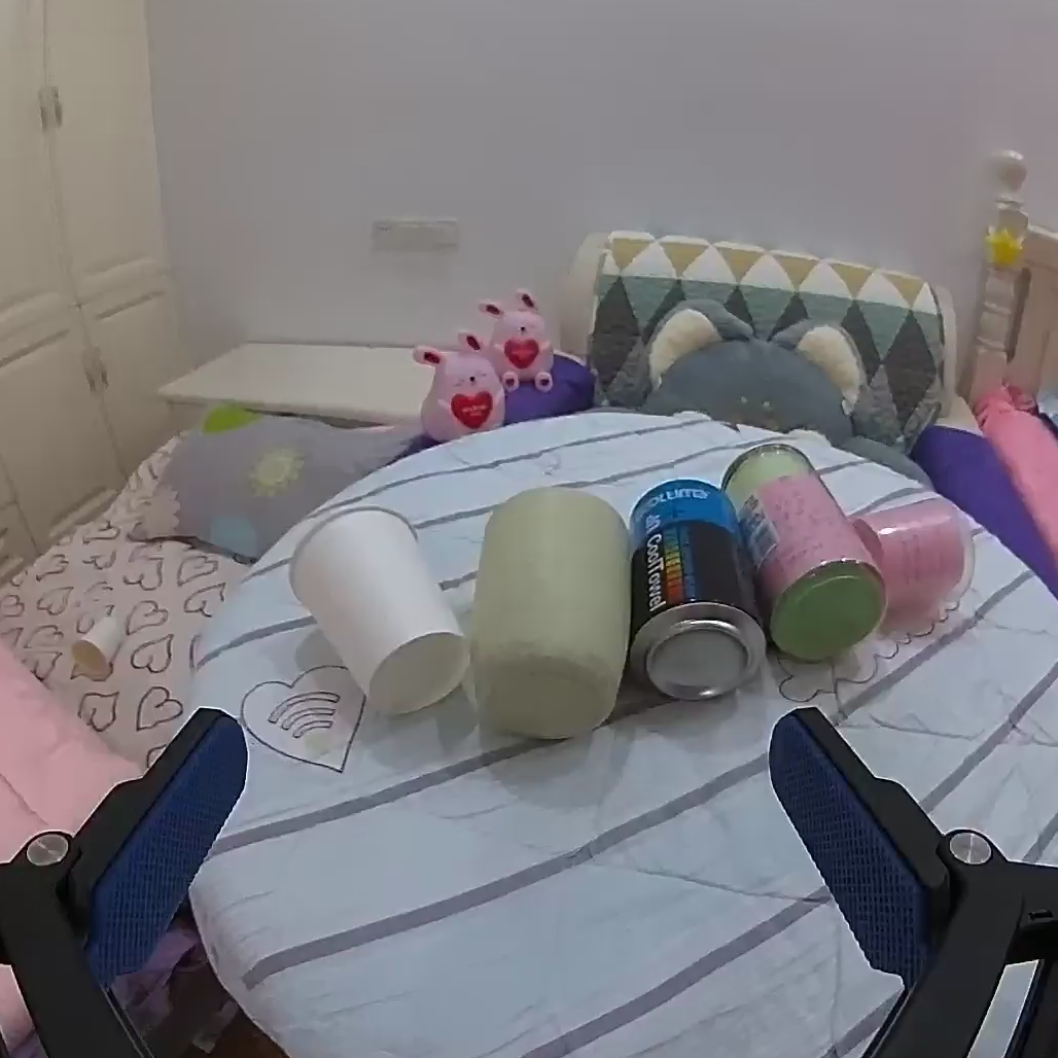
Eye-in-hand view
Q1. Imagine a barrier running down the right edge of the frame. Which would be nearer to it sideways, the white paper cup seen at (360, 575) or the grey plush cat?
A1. the grey plush cat

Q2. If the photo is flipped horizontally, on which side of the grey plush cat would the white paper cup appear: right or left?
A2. right

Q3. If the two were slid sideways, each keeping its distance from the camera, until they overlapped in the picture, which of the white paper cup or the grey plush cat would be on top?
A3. the white paper cup

